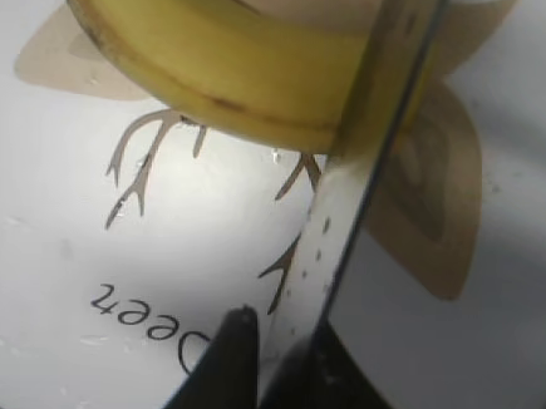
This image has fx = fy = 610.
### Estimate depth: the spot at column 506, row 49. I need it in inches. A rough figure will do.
Maybe 7 inches.

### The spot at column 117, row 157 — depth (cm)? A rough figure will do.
17 centimeters.

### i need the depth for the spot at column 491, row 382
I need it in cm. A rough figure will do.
I'd say 18 centimeters.

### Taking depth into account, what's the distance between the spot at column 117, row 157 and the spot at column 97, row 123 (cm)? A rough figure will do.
Best guess: 1 centimeter.

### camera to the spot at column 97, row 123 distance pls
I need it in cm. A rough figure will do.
Somewhere near 17 centimeters.

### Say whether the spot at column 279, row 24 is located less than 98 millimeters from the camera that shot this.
No.

